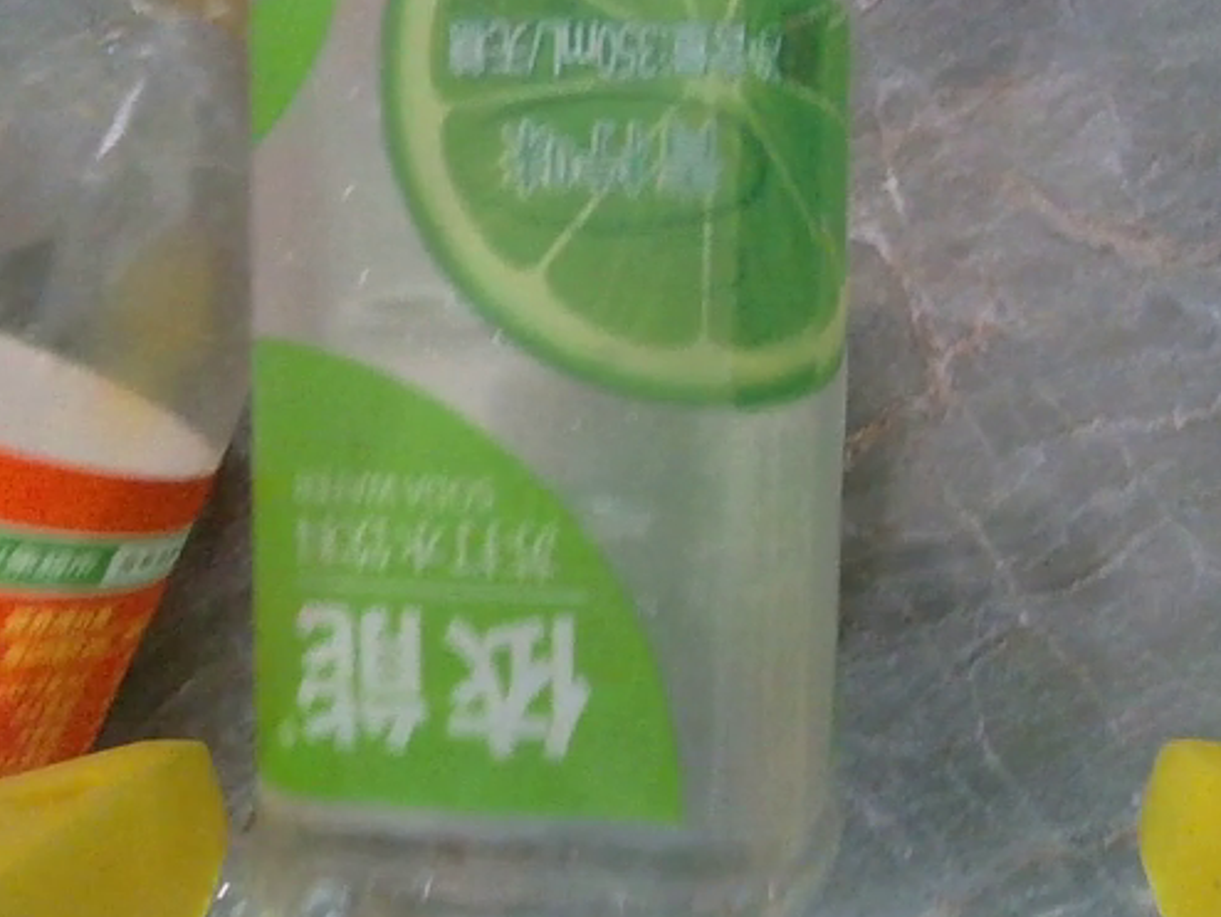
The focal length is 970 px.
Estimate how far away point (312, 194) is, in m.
0.08
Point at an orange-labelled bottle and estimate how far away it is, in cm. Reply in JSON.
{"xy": [1, 554], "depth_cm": 10.0}
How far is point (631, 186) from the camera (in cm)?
8.1
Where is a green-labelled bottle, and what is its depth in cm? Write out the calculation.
Position in the image: (545, 456)
Endpoints: (252, 424), (842, 436)
Apparent size = sqrt((842 - 252)**2 + (436 - 424)**2) = 590 px
Physical size ~ 5.5 cm
Depth = focal length * physical size / apparent size = 970 * 5.5 / 590 = 9.0 cm
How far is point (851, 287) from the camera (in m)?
0.13
